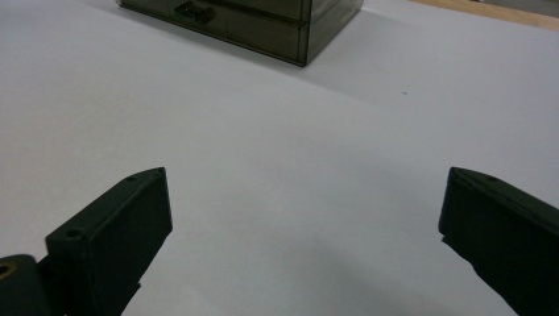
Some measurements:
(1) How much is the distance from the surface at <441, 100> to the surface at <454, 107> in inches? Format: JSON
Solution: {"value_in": 0.4}
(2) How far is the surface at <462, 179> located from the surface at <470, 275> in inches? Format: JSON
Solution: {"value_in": 3.1}
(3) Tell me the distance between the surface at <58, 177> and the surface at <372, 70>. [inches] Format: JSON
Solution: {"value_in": 9.3}
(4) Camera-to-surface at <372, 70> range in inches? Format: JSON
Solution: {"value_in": 9.4}
